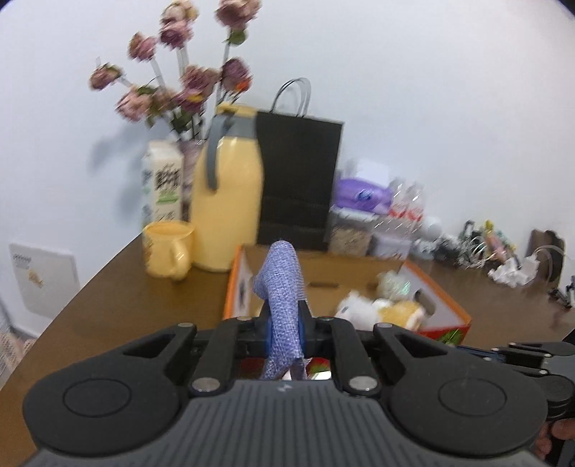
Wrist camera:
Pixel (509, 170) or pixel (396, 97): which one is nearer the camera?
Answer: Pixel (396, 97).
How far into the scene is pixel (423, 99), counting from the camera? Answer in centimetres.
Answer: 66.3 cm.
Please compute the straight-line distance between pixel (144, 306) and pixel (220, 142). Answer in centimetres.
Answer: 30.3 cm.
